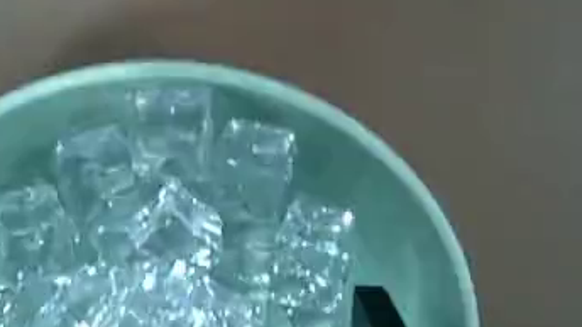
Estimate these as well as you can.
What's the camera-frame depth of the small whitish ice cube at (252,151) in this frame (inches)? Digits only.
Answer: 6
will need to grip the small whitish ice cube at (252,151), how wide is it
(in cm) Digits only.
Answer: 2
